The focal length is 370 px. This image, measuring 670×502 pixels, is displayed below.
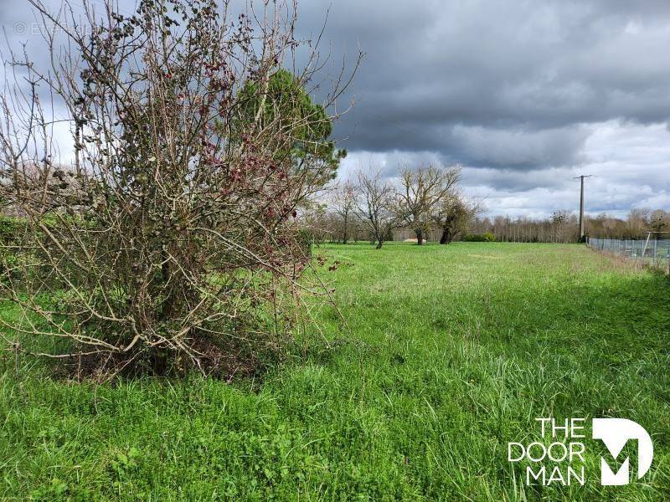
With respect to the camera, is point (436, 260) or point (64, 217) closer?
point (64, 217)

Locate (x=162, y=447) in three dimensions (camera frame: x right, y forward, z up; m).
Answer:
(-1.09, 2.33, -1.24)

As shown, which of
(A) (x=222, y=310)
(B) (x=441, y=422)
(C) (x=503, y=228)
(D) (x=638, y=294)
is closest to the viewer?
(B) (x=441, y=422)

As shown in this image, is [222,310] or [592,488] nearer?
[592,488]

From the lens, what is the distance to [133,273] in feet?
9.40

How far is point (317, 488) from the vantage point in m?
2.12

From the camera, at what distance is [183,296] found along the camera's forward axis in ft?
10.3

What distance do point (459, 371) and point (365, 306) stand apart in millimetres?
3096

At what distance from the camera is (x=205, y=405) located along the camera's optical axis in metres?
2.77

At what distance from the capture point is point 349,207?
31.6 meters

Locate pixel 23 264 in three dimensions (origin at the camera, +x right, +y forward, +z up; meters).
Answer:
(-2.51, 2.98, -0.11)

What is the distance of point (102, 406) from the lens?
2781 mm

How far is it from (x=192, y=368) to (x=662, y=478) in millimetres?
3251

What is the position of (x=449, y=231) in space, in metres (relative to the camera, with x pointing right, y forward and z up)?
(13.42, 43.47, 2.31)

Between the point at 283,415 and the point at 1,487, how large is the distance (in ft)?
5.30

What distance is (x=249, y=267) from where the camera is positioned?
323 cm

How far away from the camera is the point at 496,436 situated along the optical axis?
257 cm

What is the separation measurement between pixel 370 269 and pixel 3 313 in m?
9.30

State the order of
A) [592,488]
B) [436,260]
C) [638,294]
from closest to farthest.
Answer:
1. [592,488]
2. [638,294]
3. [436,260]

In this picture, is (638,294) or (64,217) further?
(638,294)

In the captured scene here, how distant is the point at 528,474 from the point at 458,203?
41055mm

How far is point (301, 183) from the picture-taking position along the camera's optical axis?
3438mm

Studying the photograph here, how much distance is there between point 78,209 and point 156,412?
5.51 ft
